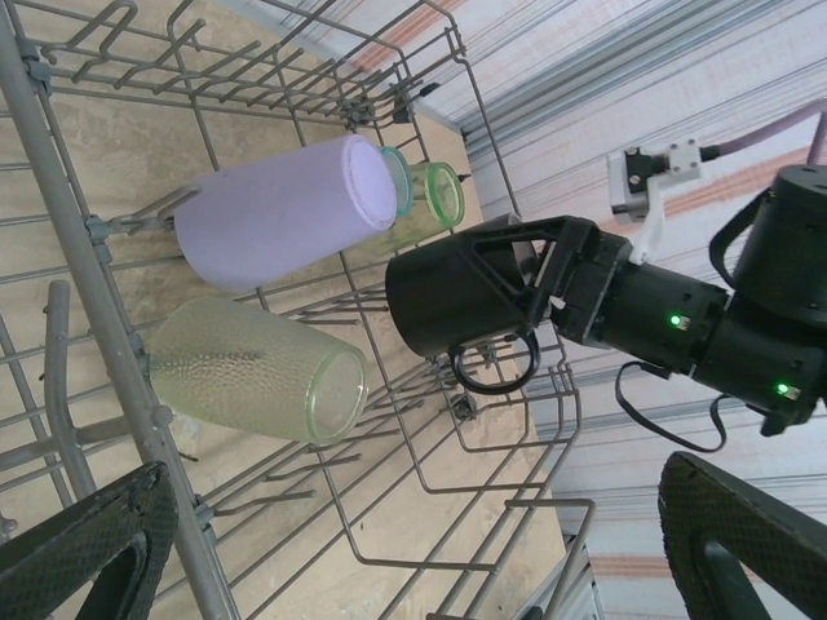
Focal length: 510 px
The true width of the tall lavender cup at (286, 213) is 0.070 m.
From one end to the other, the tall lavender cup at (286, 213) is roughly 0.145 m.
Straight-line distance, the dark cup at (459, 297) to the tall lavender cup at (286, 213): 0.120 m.
